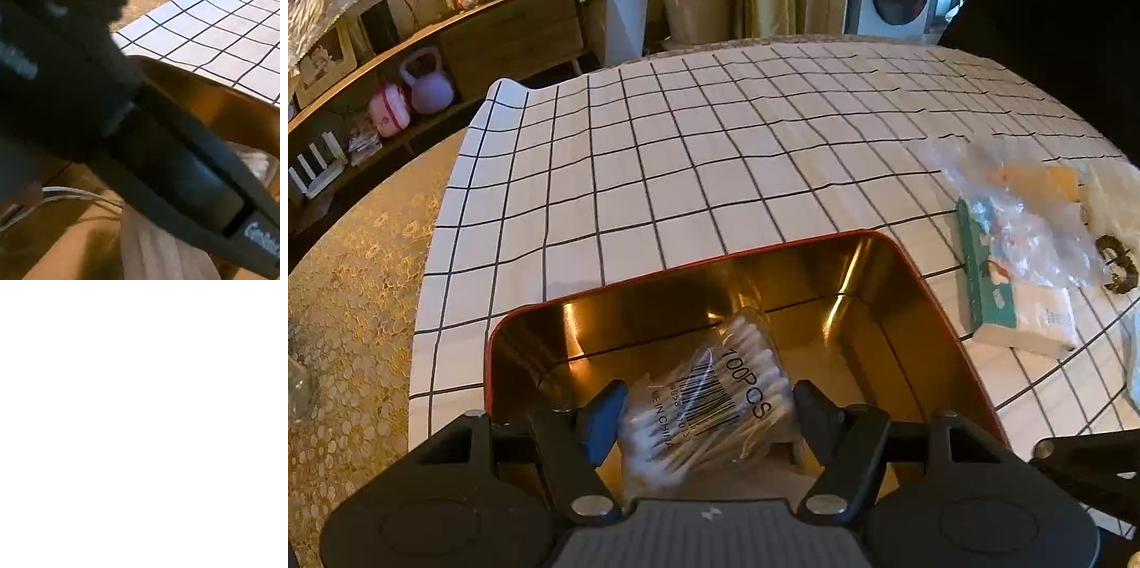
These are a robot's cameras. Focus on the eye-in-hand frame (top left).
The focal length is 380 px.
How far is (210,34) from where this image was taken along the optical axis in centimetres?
38.8

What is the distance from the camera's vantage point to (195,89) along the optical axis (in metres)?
0.231

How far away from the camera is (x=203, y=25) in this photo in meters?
0.402

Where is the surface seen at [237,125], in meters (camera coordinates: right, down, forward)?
(0.058, -0.010, 0.225)

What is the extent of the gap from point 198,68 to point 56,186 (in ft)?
0.572

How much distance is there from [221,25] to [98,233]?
28.5 cm

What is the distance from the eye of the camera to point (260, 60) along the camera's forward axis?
352 millimetres

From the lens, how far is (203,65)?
34.3 centimetres

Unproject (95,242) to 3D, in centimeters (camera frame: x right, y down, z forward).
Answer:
(-2.6, 5.8, 21.2)

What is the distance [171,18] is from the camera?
40.3cm

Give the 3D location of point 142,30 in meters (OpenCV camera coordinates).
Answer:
(0.001, -0.112, 0.377)

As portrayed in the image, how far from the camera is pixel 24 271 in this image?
199 mm

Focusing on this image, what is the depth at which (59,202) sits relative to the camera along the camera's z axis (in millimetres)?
233

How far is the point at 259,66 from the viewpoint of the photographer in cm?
34.5
